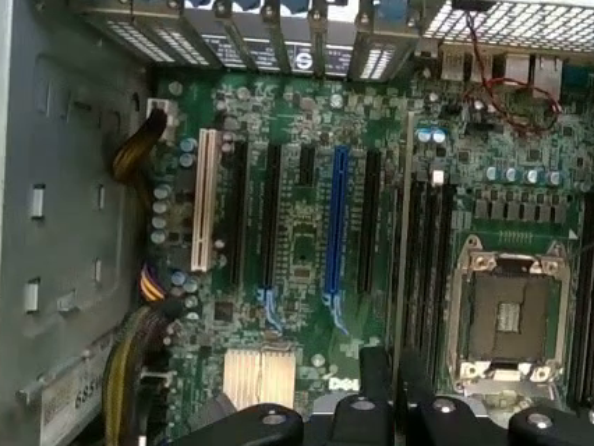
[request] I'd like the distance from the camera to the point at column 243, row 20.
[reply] 23.7 cm
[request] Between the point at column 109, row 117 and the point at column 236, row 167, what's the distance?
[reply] 8.2 cm
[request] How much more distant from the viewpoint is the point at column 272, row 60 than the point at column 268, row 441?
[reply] 21.4 cm
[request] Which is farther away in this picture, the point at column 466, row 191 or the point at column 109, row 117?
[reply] the point at column 466, row 191
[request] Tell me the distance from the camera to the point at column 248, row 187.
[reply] 34.7 cm
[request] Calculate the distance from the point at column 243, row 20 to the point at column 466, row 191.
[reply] 18.1 cm
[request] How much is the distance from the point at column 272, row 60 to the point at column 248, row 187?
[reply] 8.0 cm
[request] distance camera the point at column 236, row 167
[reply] 34.8 cm
